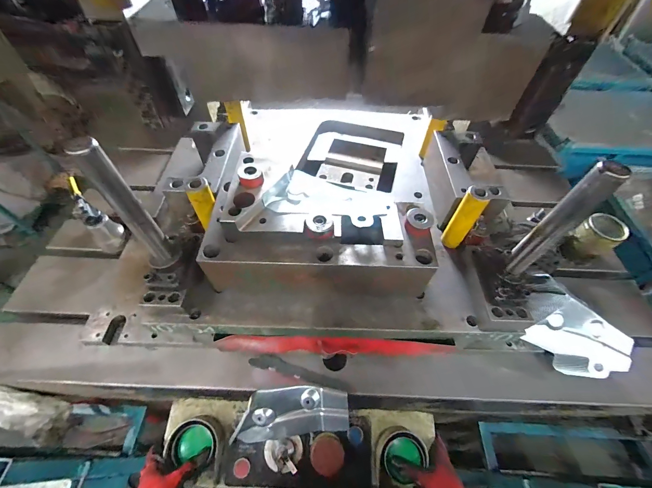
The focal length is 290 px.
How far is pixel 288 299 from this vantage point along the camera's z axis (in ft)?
1.66

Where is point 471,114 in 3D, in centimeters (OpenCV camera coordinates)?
(14.6, -13.0, 29.1)

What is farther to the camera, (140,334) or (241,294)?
(140,334)

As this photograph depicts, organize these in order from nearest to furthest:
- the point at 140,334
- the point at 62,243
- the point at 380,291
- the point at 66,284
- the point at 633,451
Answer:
the point at 380,291
the point at 140,334
the point at 66,284
the point at 62,243
the point at 633,451

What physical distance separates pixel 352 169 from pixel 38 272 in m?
0.81

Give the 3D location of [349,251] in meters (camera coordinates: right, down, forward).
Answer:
(0.038, 0.011, 0.471)

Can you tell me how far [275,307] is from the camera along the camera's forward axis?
1.672ft

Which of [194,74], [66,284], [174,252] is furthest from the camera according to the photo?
[66,284]

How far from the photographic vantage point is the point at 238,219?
44.4 centimetres

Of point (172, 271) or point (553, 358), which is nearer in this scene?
point (172, 271)

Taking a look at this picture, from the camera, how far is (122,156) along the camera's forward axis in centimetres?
103.2

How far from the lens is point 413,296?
1.756ft

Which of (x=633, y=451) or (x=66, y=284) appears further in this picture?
(x=633, y=451)

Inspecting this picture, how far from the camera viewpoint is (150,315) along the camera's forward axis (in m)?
0.50

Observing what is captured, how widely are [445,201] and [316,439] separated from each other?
0.54 m

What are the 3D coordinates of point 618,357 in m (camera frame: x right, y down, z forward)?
(0.546, 0.213, 0.541)

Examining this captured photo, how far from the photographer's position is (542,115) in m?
0.47

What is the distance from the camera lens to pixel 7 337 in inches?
24.31

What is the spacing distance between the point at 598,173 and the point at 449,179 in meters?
0.29

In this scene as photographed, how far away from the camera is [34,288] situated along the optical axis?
652 millimetres

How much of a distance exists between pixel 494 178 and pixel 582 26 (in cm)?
59.1

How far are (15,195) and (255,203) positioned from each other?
2.59 m

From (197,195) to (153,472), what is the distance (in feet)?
1.53
